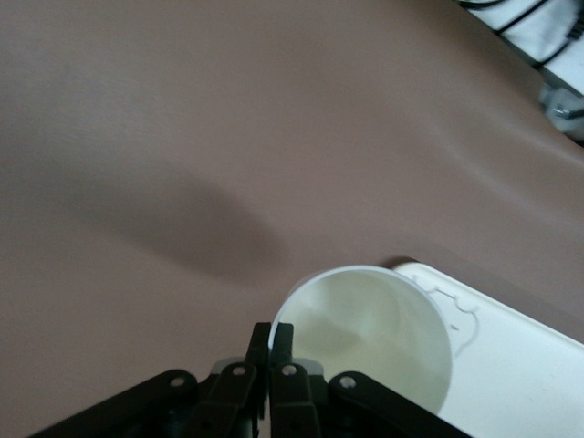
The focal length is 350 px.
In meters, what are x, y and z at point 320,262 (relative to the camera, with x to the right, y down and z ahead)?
(0.024, 0.036, 0.327)

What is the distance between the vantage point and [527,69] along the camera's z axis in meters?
0.337

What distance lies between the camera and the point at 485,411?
0.363 metres

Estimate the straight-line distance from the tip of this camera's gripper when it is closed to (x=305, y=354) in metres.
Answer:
0.065

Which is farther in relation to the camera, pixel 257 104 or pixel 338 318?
pixel 257 104

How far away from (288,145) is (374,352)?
18.7 cm

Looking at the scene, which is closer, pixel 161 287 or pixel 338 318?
pixel 338 318

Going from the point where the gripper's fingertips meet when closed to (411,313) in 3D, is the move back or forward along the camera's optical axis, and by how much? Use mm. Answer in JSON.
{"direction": "forward", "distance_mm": 26}

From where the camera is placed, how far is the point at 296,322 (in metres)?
0.217

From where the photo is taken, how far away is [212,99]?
0.302 metres

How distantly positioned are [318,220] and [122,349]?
0.684 ft

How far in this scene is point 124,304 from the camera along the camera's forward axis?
0.307 meters

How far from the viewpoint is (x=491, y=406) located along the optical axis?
0.363 meters

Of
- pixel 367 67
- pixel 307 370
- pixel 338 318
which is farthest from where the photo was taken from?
pixel 367 67

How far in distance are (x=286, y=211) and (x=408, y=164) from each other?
12.3 cm

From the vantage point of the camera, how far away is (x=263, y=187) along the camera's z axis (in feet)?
1.031

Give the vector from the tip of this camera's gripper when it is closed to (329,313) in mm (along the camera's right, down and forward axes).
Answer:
(32, -5, 58)

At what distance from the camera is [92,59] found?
0.287m

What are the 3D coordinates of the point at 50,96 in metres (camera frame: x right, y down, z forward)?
(-0.199, -0.103, 0.285)

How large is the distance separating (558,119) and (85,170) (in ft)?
1.439

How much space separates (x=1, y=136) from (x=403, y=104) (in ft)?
1.121

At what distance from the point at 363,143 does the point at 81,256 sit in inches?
10.46

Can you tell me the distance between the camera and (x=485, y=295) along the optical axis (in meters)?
0.352

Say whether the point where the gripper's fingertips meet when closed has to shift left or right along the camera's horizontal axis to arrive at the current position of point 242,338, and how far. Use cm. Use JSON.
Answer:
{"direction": "left", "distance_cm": 3.8}

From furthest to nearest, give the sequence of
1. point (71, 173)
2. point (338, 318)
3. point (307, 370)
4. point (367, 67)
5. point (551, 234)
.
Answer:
1. point (551, 234)
2. point (367, 67)
3. point (71, 173)
4. point (338, 318)
5. point (307, 370)

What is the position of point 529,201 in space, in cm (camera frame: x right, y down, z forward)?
(23.4, -2.2, 35.0)

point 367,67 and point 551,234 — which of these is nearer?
point 367,67
